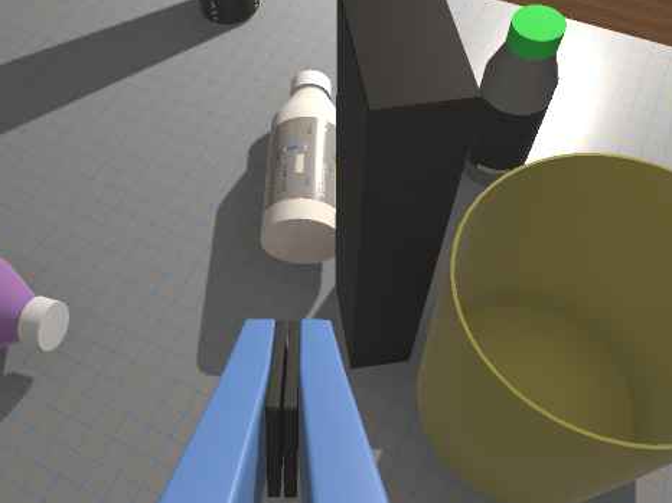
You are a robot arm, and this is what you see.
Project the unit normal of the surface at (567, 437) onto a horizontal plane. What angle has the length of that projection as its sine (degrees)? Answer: 90
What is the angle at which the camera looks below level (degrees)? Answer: 58
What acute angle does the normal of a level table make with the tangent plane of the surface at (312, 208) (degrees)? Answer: 74
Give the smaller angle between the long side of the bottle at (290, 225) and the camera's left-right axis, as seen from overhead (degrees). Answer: 89
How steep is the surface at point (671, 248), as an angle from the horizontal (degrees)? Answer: 89
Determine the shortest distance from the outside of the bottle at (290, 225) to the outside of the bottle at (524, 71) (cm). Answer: 8.4
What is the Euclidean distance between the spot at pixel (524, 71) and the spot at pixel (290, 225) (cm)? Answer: 16.2
